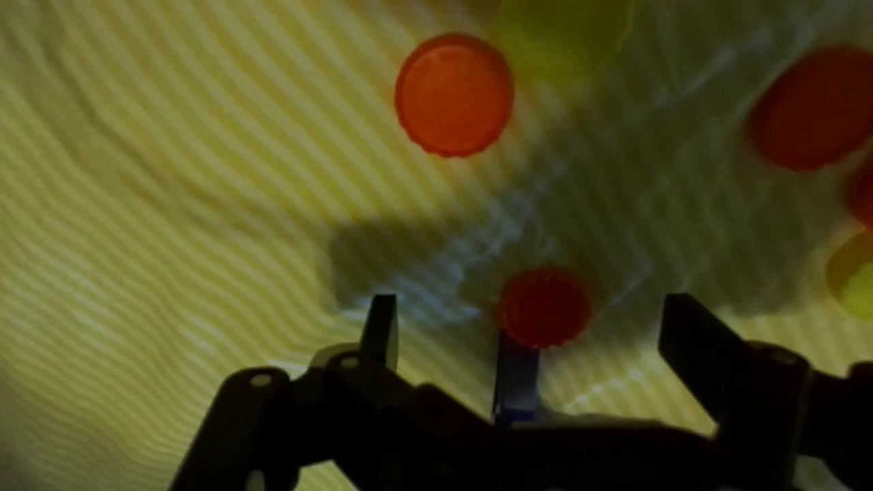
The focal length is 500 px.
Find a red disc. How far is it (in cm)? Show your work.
Position in the image: (546, 308)
Edge pixels: (500, 325), (585, 291)
Span in the image = √((585 − 500)² + (325 − 291)²) = 92 px
Real span ≈ 3.2 cm
Depth = focal length × real span / span in the image = 500 × 3.2 / 92 = 17.4 cm
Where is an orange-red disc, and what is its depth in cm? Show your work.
Position in the image: (453, 95)
Edge pixels: (454, 33), (454, 157)
Span in the image = 157 − 33 = 124 px
Real span ≈ 3.2 cm
Depth = focal length × real span / span in the image = 500 × 3.2 / 124 = 12.9 cm
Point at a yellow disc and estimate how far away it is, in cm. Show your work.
Position in the image: (567, 33)
Edge pixels: (500, 43), (620, 43)
Span in the image = 620 − 500 = 120 px
Real span ≈ 2.9 cm
Depth = focal length × real span / span in the image = 500 × 2.9 / 120 = 12.1 cm
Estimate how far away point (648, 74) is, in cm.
12.9
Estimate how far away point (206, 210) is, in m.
0.164
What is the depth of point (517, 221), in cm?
15.7
